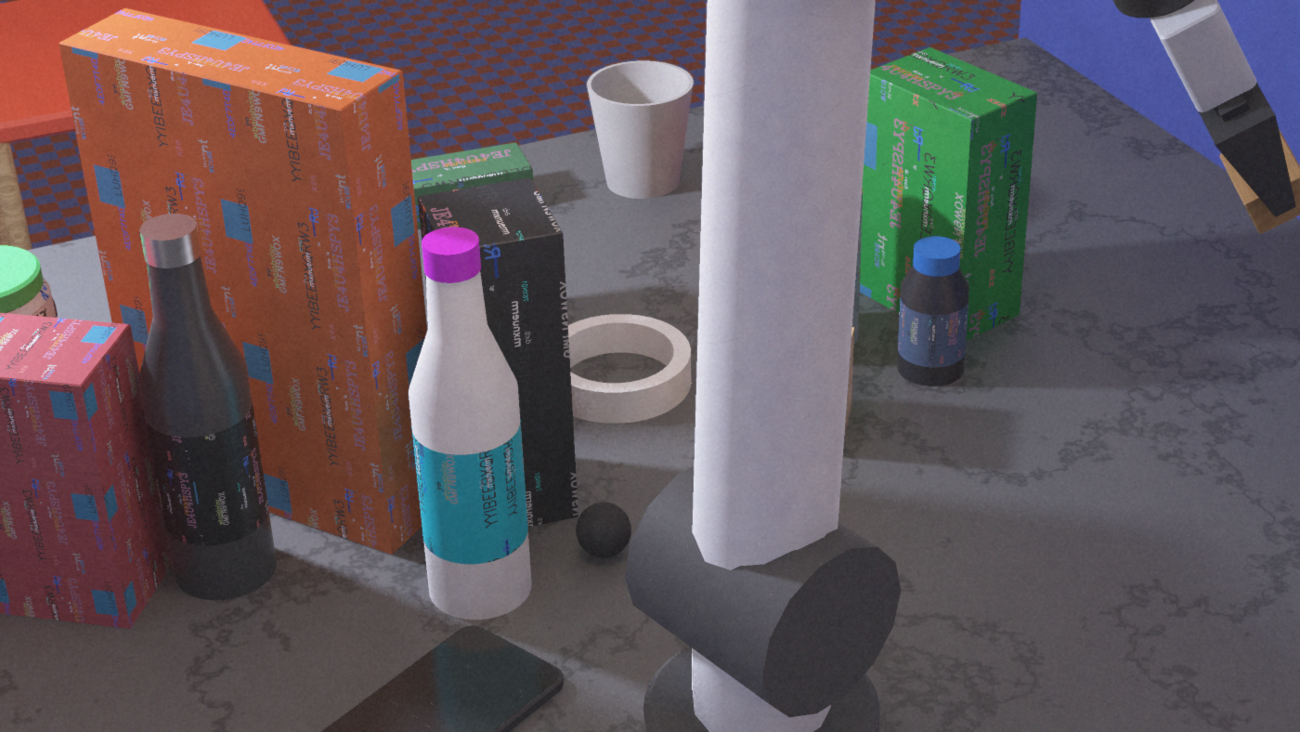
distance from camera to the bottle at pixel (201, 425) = 116 centimetres.
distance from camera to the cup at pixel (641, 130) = 159 centimetres.
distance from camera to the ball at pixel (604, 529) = 122 centimetres.
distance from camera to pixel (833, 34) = 86 centimetres.
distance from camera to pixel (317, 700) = 114 centimetres.
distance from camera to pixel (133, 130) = 118 centimetres.
